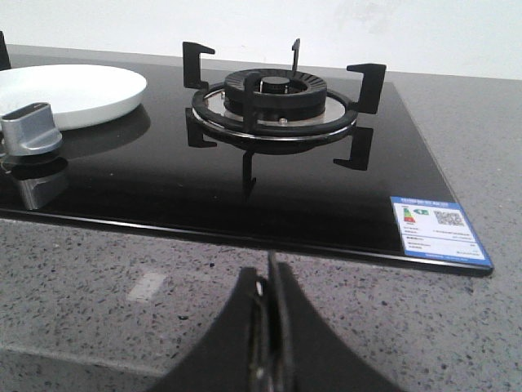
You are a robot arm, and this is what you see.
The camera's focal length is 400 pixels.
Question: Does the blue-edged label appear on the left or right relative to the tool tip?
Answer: right

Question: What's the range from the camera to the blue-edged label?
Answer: about 9.8 in

